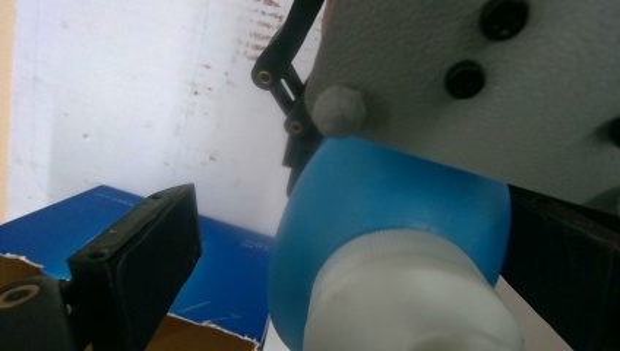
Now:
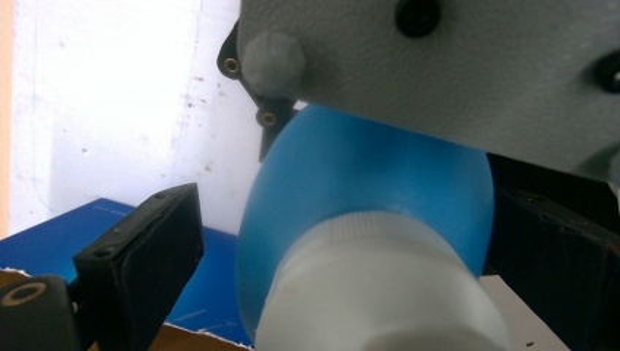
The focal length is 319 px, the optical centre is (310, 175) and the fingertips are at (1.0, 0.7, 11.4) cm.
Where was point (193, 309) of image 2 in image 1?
[197, 300]
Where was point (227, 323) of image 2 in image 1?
[232, 316]
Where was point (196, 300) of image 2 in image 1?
[200, 292]
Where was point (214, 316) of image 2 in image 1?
[218, 308]
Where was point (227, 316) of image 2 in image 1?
[232, 309]
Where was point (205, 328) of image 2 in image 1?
[210, 320]
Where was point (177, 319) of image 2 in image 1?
[182, 310]
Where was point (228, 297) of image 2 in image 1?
[232, 289]
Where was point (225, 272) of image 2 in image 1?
[229, 264]
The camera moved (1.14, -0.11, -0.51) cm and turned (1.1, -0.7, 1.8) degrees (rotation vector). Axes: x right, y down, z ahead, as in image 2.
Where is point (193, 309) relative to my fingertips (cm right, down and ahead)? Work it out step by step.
Match in image 1: (197, 300)
Lens distortion: small
Corrected for the turn = (197, 300) rotated by (-1.1, 0.7, -1.8) degrees = (205, 310)
Disparity in x = 205 - 193 = 12 px
Pixels from centre = 205 - 310 = -105 px
Depth = (focal length * move right - pixels from centre * move ahead) / disparity = (319 * 1.14 - (-105) * (-0.51)) / 12 = (363.66 - 53.55) / 12 = 310.11 / 12 = 25.8 cm
Right of the camera = (x - centre x) * depth / focal length = (193 - 310) * 25.8 / 319 = -9.5 cm
Down from the camera = (y - centre y) * depth / focal length = (309 - 175) * 25.8 / 319 = 10.8 cm
From the fingertips = (right, down, depth) - fingertips = (-9.5, 10.8, 25.8) - (1.0, 0.7, 11.4) = (-10.5, 10.1, 14.4) cm
Would the fingertips close on that exact spot? no
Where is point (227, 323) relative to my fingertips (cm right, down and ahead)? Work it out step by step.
Match in image 1: (232, 316)
Lens distortion: small
Corrected for the turn = (232, 316) rotated by (-1.1, 0.7, -1.8) degrees = (240, 325)
Disparity in x = 240 - 227 = 13 px
Pixels from centre = 240 - 310 = -70 px
Depth = (focal length * move right - pixels from centre * move ahead) / disparity = (319 * 1.14 - (-70) * (-0.51)) / 13 = (363.66 - 35.7) / 13 = 327.96 / 13 = 25.2 cm
Right of the camera = (x - centre x) * depth / focal length = (227 - 310) * 25.2 / 319 = -6.6 cm
Down from the camera = (y - centre y) * depth / focal length = (323 - 175) * 25.2 / 319 = 11.7 cm
From the fingertips = (right, down, depth) - fingertips = (-6.6, 11.7, 25.2) - (1.0, 0.7, 11.4) = (-7.6, 11.0, 13.8) cm
Would the fingertips close on that exact spot? no
